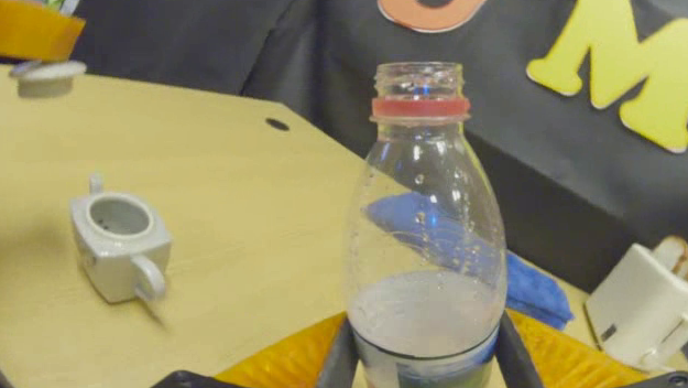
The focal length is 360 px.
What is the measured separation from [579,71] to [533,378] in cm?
72.8

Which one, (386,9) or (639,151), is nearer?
(639,151)

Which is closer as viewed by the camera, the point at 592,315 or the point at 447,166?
the point at 447,166

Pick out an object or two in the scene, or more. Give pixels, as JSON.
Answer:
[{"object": "white teapot", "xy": [121, 245]}]

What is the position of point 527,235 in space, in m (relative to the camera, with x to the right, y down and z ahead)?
(0.369, 0.098, 0.665)

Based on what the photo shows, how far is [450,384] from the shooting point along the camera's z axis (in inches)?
4.41

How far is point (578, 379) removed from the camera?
7.4 centimetres

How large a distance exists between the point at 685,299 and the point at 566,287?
1.004 feet

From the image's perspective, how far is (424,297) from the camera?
0.346 feet

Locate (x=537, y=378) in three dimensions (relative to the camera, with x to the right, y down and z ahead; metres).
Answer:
(0.053, 0.063, 0.082)

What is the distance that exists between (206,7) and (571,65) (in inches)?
36.94

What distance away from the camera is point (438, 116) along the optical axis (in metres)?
0.102

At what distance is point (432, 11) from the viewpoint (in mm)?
799

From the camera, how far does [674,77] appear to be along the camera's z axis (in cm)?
43.6

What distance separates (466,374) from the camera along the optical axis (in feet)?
0.367

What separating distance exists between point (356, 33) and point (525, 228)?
2.234 feet

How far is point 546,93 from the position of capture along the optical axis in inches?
24.65

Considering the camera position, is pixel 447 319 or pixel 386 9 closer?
pixel 447 319
